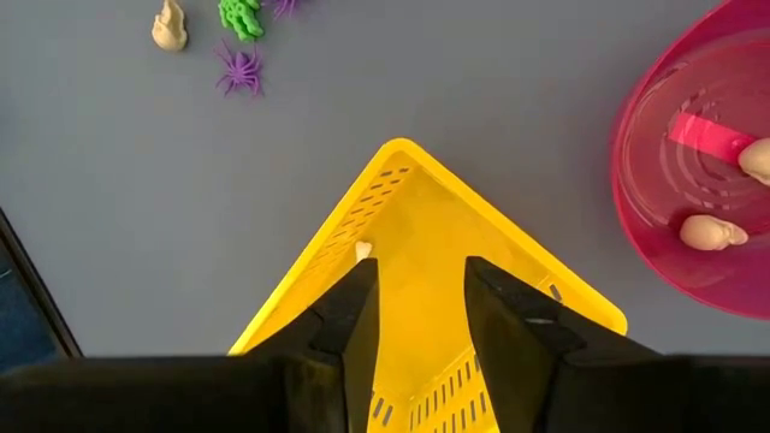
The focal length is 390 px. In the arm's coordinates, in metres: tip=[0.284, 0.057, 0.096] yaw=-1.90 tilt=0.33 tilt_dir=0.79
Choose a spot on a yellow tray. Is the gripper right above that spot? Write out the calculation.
Yellow tray: pixel (420, 241)
Going straight down, the gripper lands at: (460, 211)
Error right in the picture: about -0.020 m
Error up in the picture: about -0.016 m
Picture right, in the arm's axes = (cos(yaw), sin(yaw)) = (cos(-1.90), sin(-1.90)) = (-0.323, -0.946)
Picture up, in the arm's axes = (-sin(yaw), cos(yaw)) = (0.946, -0.323)
Move = error right * picture right + error up * picture up = -0.020 * (-0.323, -0.946) + (-0.016) * (0.946, -0.323) = (-0.009, 0.024) m
Goal = tip + move = (0.284, 0.057) + (-0.009, 0.024) = (0.275, 0.081) m
Distance to move = sqrt((-0.009)^2 + 0.024^2) = 0.026 m
Lined up (within 0.02 m)? 0.026 >= 0.02, so no
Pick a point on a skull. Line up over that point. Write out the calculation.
Skull: pixel (705, 232)
Going straight down, the gripper lands at: (460, 211)
Error right in the picture: about 0.103 m
Error up in the picture: about -0.001 m
Picture right, in the arm's axes = (cos(yaw), sin(yaw)) = (cos(-1.90), sin(-1.90)) = (-0.323, -0.946)
Picture up, in the arm's axes = (-sin(yaw), cos(yaw)) = (0.946, -0.323)
Move = error right * picture right + error up * picture up = 0.103 * (-0.323, -0.946) + (-0.001) * (0.946, -0.323) = (-0.034, -0.097) m
Goal = tip + move = (0.284, 0.057) + (-0.034, -0.097) = (0.250, -0.040) m
Distance to move = sqrt((-0.034)^2 + (-0.097)^2) = 0.103 m
Already lined up (within 0.02 m)? 0.103 >= 0.02, so no
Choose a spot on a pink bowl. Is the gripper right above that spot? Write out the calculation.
Pink bowl: pixel (674, 241)
Going straight down, the gripper lands at: (460, 211)
Error right in the picture: about 0.095 m
Error up in the picture: about -0.007 m
Picture right, in the arm's axes = (cos(yaw), sin(yaw)) = (cos(-1.90), sin(-1.90)) = (-0.323, -0.946)
Picture up, in the arm's axes = (-sin(yaw), cos(yaw)) = (0.946, -0.323)
Move = error right * picture right + error up * picture up = 0.095 * (-0.323, -0.946) + (-0.007) * (0.946, -0.323) = (-0.037, -0.088) m
Goal = tip + move = (0.284, 0.057) + (-0.037, -0.088) = (0.247, -0.031) m
Distance to move = sqrt((-0.037)^2 + (-0.088)^2) = 0.095 m
Lined up (within 0.02 m)? 0.095 >= 0.02, so no
